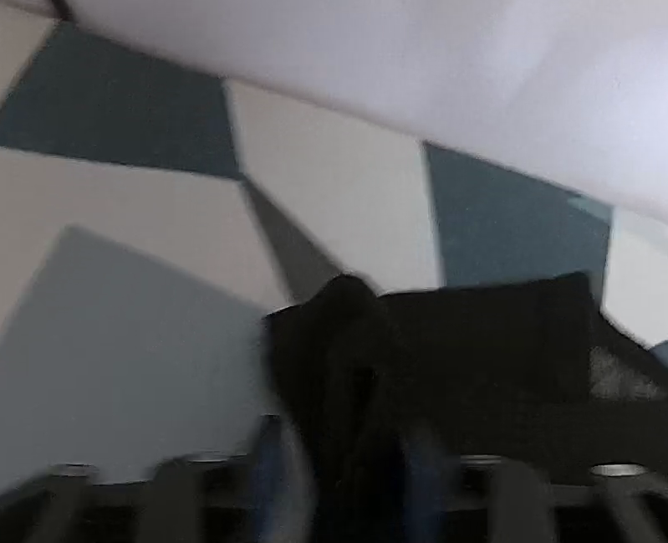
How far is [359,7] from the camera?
0.252 metres

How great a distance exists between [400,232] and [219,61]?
117 mm

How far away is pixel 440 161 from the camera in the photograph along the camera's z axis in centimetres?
28.0

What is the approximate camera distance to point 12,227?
0.192 meters

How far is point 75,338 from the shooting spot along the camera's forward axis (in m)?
0.175

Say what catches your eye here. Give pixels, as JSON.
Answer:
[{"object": "black garment", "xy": [507, 367]}]

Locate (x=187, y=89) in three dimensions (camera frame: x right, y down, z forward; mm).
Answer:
(-63, -78, 256)

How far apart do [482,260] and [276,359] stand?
0.104 m

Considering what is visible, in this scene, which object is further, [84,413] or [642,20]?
[642,20]

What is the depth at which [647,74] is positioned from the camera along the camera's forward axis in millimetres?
263

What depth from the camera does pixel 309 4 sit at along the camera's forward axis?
252mm

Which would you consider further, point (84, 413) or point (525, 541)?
point (84, 413)

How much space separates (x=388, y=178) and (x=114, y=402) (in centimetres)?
14.8

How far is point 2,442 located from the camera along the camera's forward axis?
0.148 metres

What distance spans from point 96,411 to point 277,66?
17.7cm

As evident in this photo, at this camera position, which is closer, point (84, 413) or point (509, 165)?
point (84, 413)

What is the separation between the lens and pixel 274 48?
0.877 ft

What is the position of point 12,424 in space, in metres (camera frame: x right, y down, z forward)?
(-0.089, 0.042, 0.152)
